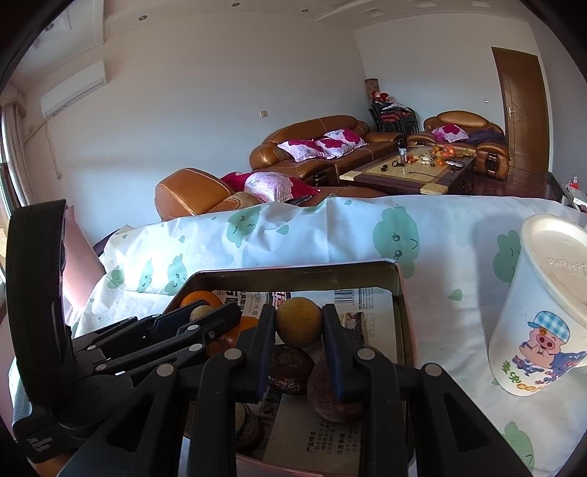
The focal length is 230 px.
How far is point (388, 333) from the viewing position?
15.8cm

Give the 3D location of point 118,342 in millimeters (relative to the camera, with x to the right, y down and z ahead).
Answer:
(-121, 61, 108)

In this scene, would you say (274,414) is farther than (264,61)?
No

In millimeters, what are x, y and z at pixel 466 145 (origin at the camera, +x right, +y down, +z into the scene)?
(2178, -1378, 2022)

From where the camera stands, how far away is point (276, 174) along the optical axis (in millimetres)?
1402

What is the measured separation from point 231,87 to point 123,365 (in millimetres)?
2932

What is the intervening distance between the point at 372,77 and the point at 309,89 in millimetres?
1682

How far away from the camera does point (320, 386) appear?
0.099 metres

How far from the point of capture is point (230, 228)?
26.5 cm

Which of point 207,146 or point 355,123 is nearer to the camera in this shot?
point 207,146

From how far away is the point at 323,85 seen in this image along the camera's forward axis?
9.203ft

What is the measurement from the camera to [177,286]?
0.285 m

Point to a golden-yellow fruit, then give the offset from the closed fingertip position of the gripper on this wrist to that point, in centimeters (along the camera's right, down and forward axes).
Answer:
[299,322], offset (0.0, -0.3, -2.3)

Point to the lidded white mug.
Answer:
[539, 316]

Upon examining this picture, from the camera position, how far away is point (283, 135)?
8.102 feet

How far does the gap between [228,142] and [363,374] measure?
2735mm

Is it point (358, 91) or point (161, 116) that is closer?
point (161, 116)

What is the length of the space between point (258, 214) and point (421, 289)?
20.2cm

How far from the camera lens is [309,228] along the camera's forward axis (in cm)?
22.4
